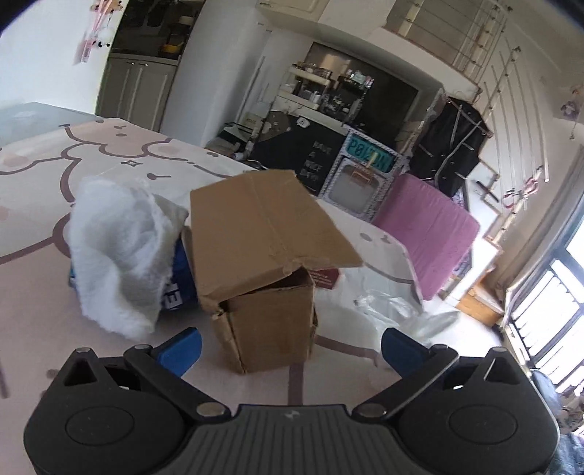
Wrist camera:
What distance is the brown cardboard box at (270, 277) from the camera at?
About 12.8cm.

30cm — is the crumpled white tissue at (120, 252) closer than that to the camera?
Yes.

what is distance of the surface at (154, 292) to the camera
About 15.7cm.

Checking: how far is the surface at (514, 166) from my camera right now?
About 151.7cm.

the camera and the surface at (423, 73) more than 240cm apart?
No.

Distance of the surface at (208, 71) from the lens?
About 166.7cm.

